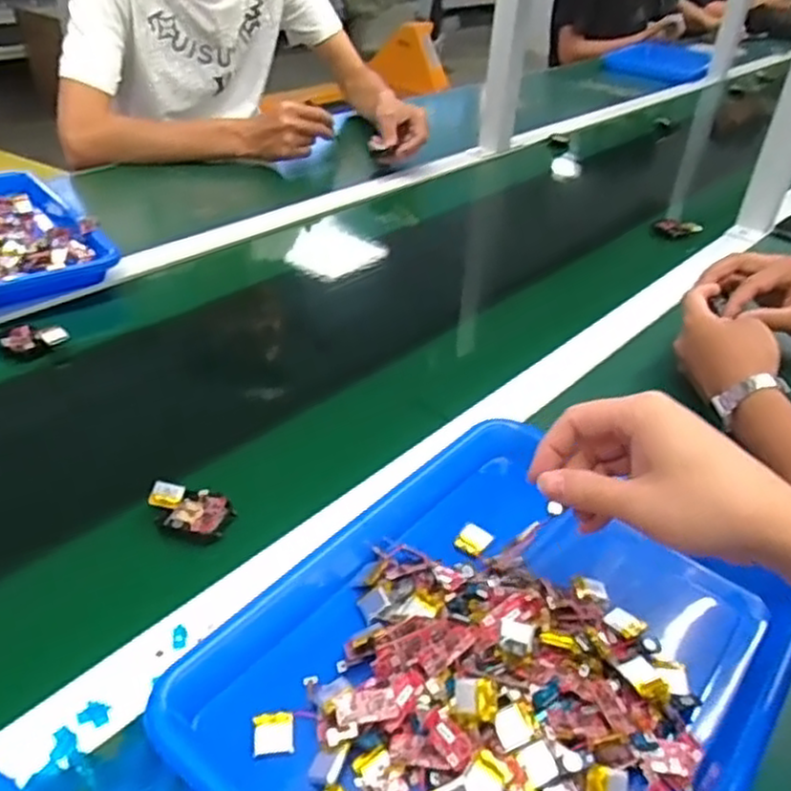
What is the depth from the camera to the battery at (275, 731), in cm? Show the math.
Edge pixels: (273, 712), (273, 755)
True span across the line of sight ≈ 2.2 cm
Apparent span = 755 − 712 = 43 px
Focal length ≈ 720 px
Depth = focal length × true span ÷ apparent span = 720 × 2.2 ÷ 43 = 36.8 cm
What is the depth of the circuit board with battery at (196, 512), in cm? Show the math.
Edge pixels: (147, 498), (231, 521)
True span across the line of sight ≈ 5.9 cm
Apparent span = √((231 − 147)² + (521 − 498)²) = 87 px
Depth = focal length × true span ÷ apparent span = 720 × 5.9 ÷ 87 = 48.8 cm
